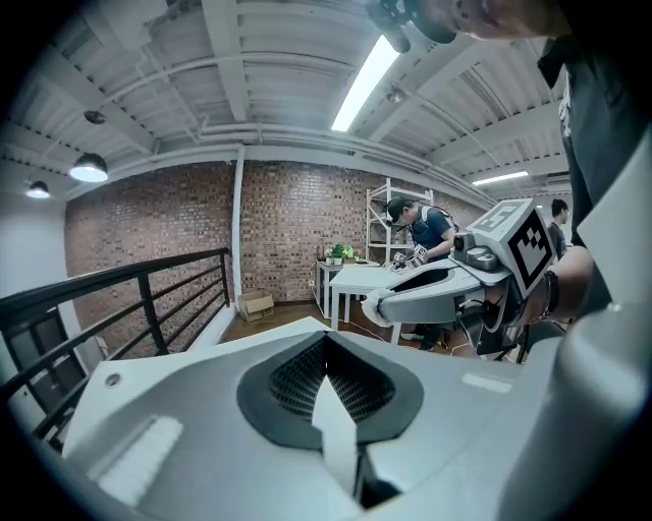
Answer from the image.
1. Depth reading at the point at 218,155?
177cm.
2. Is distance camera to the point at 289,207 smaller than 120cm?
Nope.
3. Would the point at 457,301 be farther from the viewpoint than the point at 224,230?
Nope.
4. What depth does the camera see the point at 273,177 at?
209cm.
5. Tell me: the point at 313,198 or the point at 384,303, which is nearer the camera?
The point at 384,303.
